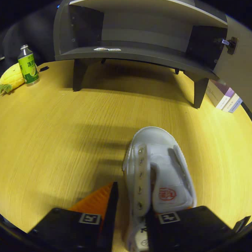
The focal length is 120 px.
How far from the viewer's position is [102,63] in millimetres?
435

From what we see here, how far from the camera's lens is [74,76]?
27.1cm

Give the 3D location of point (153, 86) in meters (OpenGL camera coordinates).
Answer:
(0.080, 0.134, -0.332)

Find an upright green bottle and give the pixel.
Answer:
(28,66)

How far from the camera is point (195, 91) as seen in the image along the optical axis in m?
0.26

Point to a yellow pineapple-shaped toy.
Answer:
(10, 80)

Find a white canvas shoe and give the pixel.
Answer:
(159,165)

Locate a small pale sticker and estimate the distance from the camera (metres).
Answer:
(114, 50), 0.201 metres

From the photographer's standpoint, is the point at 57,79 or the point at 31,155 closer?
the point at 31,155

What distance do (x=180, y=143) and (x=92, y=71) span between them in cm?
37.7

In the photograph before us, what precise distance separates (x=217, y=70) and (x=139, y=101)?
0.20m

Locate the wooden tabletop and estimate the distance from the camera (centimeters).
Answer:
(45, 143), 19.2 centimeters

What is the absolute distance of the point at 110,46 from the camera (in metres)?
0.23

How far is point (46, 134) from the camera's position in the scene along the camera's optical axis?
0.21 metres

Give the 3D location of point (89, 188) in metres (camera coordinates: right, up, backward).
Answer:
(-0.055, -0.104, -0.153)

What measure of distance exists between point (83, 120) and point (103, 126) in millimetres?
46

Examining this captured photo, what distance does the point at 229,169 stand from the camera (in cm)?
17.8

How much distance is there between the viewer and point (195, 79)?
0.24m

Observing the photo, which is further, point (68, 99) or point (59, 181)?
point (68, 99)

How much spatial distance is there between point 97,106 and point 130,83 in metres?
0.14

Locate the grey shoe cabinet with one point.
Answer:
(142, 54)

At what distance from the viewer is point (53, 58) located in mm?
533

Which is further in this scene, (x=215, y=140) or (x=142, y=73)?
(x=142, y=73)
